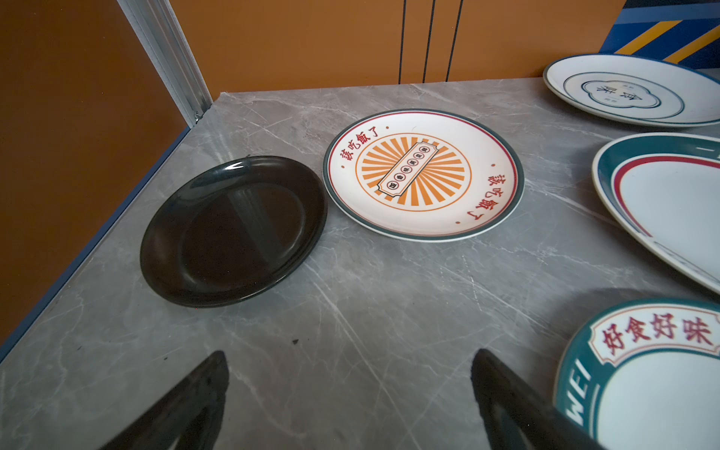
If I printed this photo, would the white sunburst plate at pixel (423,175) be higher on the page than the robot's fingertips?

Yes.

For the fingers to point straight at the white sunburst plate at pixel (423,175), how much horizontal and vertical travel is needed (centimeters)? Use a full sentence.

Lining up the fingers on the white sunburst plate at pixel (423,175) means moving them 6.9 centimeters to the right and 1.5 centimeters up.

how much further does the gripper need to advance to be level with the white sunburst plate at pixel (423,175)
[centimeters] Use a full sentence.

The along-axis distance from the fingertips to the white sunburst plate at pixel (423,175) works out to 17.3 centimeters.

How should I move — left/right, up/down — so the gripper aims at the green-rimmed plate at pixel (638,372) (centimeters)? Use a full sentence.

To point right at the green-rimmed plate at pixel (638,372), I need to shift 14.9 centimeters to the right and 3.7 centimeters down.

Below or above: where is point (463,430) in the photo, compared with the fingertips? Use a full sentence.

Point (463,430) appears below the fingertips in the photo.

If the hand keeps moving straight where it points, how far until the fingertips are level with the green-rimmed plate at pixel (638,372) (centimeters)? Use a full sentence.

The approach depth from the fingertips to the green-rimmed plate at pixel (638,372) is about 2.1 centimeters.

